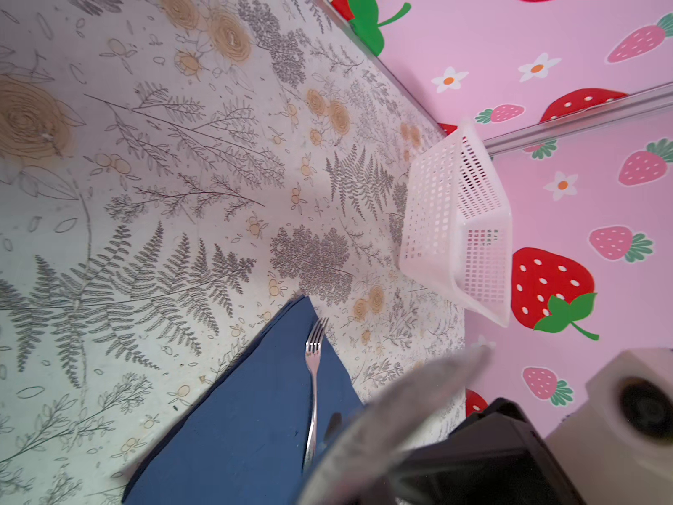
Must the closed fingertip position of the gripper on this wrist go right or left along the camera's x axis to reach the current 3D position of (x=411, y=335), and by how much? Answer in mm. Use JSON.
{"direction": "right", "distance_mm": 128}

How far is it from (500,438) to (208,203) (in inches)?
10.04

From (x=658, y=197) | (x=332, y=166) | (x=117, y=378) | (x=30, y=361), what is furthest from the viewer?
(x=658, y=197)

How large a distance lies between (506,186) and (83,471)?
0.838 metres

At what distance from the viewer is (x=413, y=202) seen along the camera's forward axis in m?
0.467

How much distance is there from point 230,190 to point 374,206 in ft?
0.729

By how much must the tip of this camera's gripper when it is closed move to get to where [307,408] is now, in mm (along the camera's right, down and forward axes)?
(-35, 105, 213)

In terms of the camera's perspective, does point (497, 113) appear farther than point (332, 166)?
Yes

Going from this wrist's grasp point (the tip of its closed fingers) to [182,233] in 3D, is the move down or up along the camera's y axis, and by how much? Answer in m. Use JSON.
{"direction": "up", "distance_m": 0.068}

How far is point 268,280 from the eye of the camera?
0.285 metres

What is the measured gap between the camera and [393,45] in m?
0.459

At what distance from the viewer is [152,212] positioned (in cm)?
21.7

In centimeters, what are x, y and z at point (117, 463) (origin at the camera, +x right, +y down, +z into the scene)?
(-14.7, 13.3, 19.2)

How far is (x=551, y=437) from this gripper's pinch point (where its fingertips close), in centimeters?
11.7

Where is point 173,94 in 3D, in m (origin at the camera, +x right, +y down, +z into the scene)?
(-0.128, -0.116, 0.234)

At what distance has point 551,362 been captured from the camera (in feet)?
1.959

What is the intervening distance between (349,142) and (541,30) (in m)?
0.344

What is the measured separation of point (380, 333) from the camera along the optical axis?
41.5 centimetres

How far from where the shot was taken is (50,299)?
17.6 cm

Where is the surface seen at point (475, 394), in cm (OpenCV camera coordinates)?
(36.0, 34.5, 69.8)

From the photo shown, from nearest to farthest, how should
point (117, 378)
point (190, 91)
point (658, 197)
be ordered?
point (117, 378) < point (190, 91) < point (658, 197)

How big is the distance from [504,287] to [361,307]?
1.303ft

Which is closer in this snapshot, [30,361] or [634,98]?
[30,361]

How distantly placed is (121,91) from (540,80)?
0.644 metres

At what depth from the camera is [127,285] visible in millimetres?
203

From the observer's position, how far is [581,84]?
1.718 feet

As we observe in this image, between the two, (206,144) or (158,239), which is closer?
(158,239)
